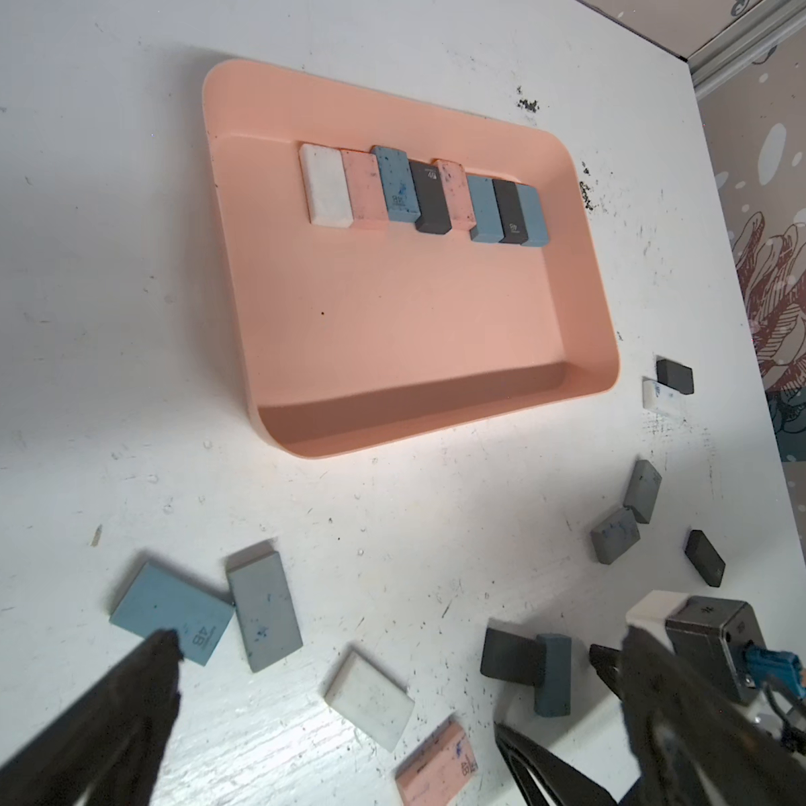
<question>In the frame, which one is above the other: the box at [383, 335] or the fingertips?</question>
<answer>the box at [383, 335]</answer>
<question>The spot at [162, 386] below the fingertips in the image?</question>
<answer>no</answer>
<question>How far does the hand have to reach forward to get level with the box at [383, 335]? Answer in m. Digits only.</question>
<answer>0.204</answer>
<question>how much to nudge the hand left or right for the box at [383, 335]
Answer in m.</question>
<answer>left: 0.008</answer>
